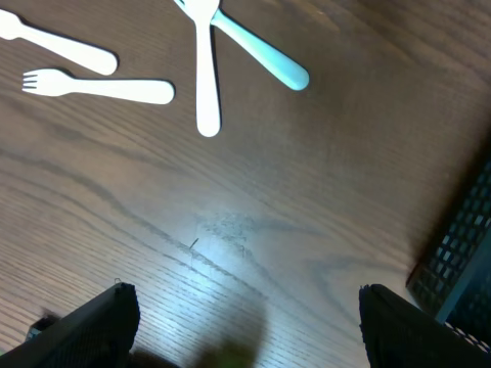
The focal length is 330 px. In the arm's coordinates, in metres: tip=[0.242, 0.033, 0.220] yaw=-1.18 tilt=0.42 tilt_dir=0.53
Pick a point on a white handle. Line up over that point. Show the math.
White handle: at (93, 57)
Where the gripper would land: (259, 210)
Error right in the picture ≈ -0.167 m
Error up in the picture ≈ 0.151 m
Picture right, in the arm's axes = (cos(yaw), sin(yaw)) = (cos(-1.18), sin(-1.18)) = (0.381, -0.925)
Picture up, in the arm's axes = (-sin(yaw), cos(yaw)) = (0.925, 0.381)
Move = error right × picture right + error up × picture up = -0.167 × (0.381, -0.925) + 0.151 × (0.925, 0.381) = (0.076, 0.212) m
Goal = tip + move = (0.242, 0.033) + (0.076, 0.212) = (0.318, 0.245) m
Length of the move = √(0.076² + 0.212²) = 0.225 m
Already lined up (within 0.02 m)? 0.225 ≥ 0.02, so no
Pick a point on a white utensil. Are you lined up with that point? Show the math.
White utensil: at (48, 82)
Where the gripper would land: (259, 210)
Error right in the picture ≈ -0.216 m
Error up in the picture ≈ 0.128 m
Picture right, in the arm's axes = (cos(yaw), sin(yaw)) = (cos(-1.18), sin(-1.18)) = (0.381, -0.925)
Picture up, in the arm's axes = (-sin(yaw), cos(yaw)) = (0.925, 0.381)
Move = error right × picture right + error up × picture up = -0.216 × (0.381, -0.925) + 0.128 × (0.925, 0.381) = (0.036, 0.249) m
Goal = tip + move = (0.242, 0.033) + (0.036, 0.249) = (0.278, 0.282) m
Length of the move = √(0.036² + 0.249²) = 0.252 m
Lined up (within 0.02 m)? 0.252 ≥ 0.02, so no
